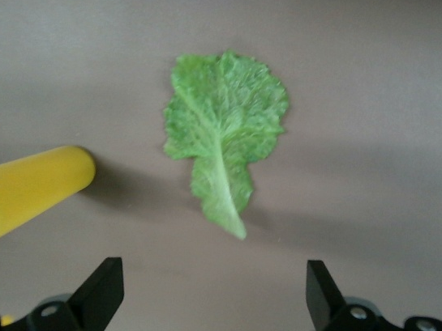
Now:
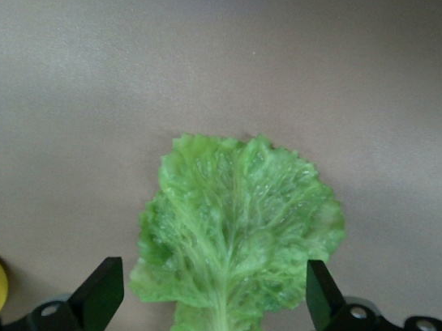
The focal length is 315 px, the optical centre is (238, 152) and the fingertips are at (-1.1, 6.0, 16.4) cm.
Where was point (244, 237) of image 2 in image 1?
[227, 113]
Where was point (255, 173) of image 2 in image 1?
[229, 73]
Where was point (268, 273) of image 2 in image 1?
[245, 135]
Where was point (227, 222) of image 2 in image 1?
[216, 106]
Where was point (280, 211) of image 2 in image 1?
[247, 96]
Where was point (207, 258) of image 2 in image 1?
[207, 128]
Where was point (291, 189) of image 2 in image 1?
[253, 82]
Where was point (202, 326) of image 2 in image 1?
[210, 168]
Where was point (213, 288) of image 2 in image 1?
[213, 145]
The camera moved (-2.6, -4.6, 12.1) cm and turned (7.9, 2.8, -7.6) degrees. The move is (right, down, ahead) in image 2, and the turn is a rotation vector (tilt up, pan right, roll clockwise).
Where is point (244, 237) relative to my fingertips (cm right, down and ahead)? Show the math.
Match in image 1: (227, 113)
Lens distortion: small
Corrected for the turn = (227, 113) rotated by (-7.9, -2.8, 7.6) degrees = (214, 154)
Shift in y = 154 − 237 = -83 px
Pixels from centre = 154 − 152 = 2 px
Depth = (focal length × move down − pixels from centre × move ahead) ÷ shift = (315 × (-4.6) − 2 × 12.1) ÷ (-83) = (-1449 − 24.2) ÷ (-83) = -1473.2 ÷ (-83) = 17.7 cm
Right of the camera = (x − centre x) × depth ÷ focal length = (244 − 238) × 17.7 ÷ 315 = 0.3 cm
Down from the camera = (y − centre y) × depth ÷ focal length = (237 − 152) × 17.7 ÷ 315 = 4.8 cm
Offset = (right, down, depth) − fingertips = (0.3, 4.8, 17.7) − (-1.1, 6.0, 16.4) = (1.4, -1.2, 1.3) cm
Between the fingers? maybe
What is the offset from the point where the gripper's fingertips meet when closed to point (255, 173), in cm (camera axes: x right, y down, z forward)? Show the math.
Match in image 1: (229, 73)
Lens distortion: small
Corrected for the turn = (229, 73) rotated by (-7.9, -2.8, 7.6) degrees = (221, 116)
Shift in y = 116 − 173 = -57 px
Pixels from centre = 116 − 152 = -36 px
Depth = (focal length × move down − pixels from centre × move ahead) ÷ shift = (315 × (-4.6) − (-36) × 12.1) ÷ (-57) = (-1449 − (-435.6)) ÷ (-57) = -1013.4 ÷ (-57) = 17.8 cm
Right of the camera = (x − centre x) × depth ÷ focal length = (255 − 238) × 17.8 ÷ 315 = 1.0 cm
Down from the camera = (y − centre y) × depth ÷ focal length = (173 − 152) × 17.8 ÷ 315 = 1.2 cm
Offset = (right, down, depth) − fingertips = (1.0, 1.2, 17.8) − (-1.1, 6.0, 16.4) = (2.1, -4.8, 1.4) cm
Between the fingers? no
